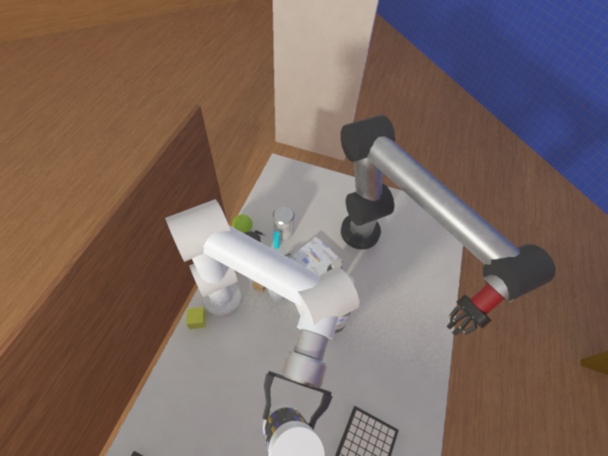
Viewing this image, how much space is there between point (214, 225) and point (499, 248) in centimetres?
69.4

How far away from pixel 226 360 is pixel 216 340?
6.8cm

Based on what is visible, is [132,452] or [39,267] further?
[39,267]

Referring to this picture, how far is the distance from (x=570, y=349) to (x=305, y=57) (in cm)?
211.2

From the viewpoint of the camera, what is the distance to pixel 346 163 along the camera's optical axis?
8.252ft

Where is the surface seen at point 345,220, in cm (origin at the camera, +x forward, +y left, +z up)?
(129.7, -15.1, 2.6)

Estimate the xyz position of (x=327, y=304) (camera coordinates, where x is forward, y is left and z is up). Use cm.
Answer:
(66.7, -4.5, -14.3)

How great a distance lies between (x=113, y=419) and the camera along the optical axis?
153.7cm

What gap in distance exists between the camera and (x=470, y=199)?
2390 mm

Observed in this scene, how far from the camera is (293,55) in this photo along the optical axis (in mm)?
2000

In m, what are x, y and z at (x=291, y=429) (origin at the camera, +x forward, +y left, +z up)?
(0.501, 0.018, -0.283)

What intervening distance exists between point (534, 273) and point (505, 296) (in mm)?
88

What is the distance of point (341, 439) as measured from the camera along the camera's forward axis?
0.94 m

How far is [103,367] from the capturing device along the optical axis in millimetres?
1342

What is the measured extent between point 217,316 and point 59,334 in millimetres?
467

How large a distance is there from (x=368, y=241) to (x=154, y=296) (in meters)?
0.96

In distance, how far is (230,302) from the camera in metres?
1.10

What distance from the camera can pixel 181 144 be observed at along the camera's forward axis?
4.566 ft

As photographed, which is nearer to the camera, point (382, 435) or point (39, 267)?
point (382, 435)

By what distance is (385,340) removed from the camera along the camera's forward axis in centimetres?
109.9
